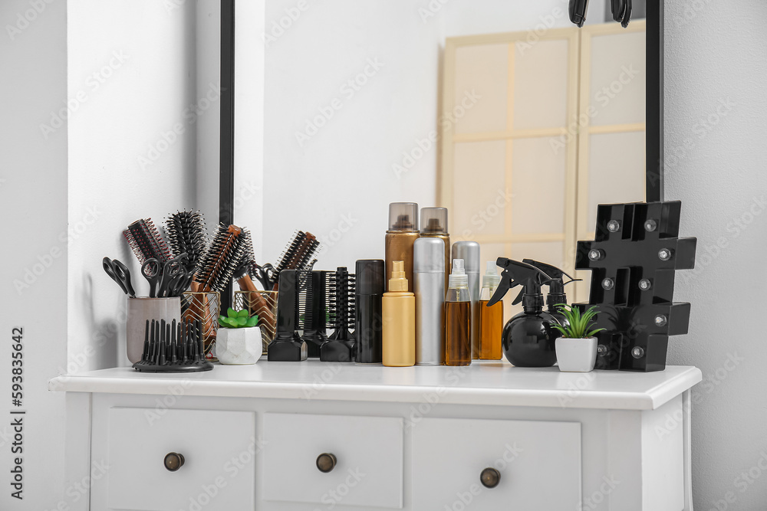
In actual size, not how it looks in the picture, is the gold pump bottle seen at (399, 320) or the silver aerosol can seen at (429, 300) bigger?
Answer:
The silver aerosol can comes out bigger.
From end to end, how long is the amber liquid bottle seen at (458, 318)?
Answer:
Maybe 0.5 feet.
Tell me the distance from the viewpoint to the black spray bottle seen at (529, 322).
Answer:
5.5 feet or so.
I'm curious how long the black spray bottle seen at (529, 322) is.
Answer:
around 0.6 feet
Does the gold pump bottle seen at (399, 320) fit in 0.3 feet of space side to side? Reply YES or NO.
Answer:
YES.
